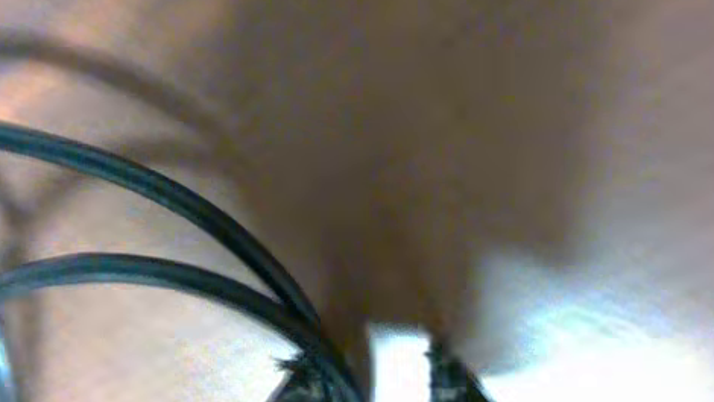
- distance from camera to the surface at x=652, y=34? Give it in inches. Format: JSON
- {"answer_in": 3.1}
- Under 2 in from the camera, the surface at x=660, y=225? Format: JSON
- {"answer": false}
- The surface at x=265, y=293 is how far from the camera? Give it in inches. Format: JSON
- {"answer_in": 3.8}
- What distance separates the surface at x=660, y=225 from the surface at x=265, y=293? Give it in inches. Format: JSON
- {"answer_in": 2.9}
